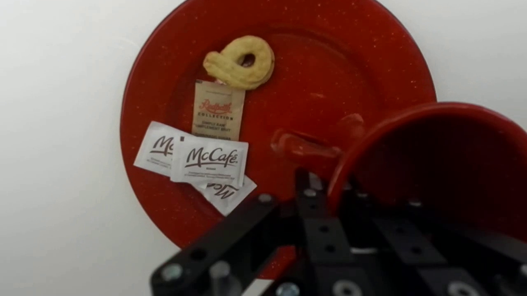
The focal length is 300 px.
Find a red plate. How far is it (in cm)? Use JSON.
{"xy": [352, 70], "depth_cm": 25.2}
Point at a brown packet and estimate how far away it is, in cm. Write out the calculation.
Pixel: (218, 99)
Edges: (213, 137), (220, 84)
Span in the image = √((220 − 213)² + (137 − 84)²) = 53 px
Actual span ≈ 4.7 cm
Distance from the camera = focal length × actual span / span in the image = 300 × 4.7 / 53 = 26.6 cm
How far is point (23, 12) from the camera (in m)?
0.242
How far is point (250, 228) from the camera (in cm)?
10.3
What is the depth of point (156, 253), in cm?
30.1
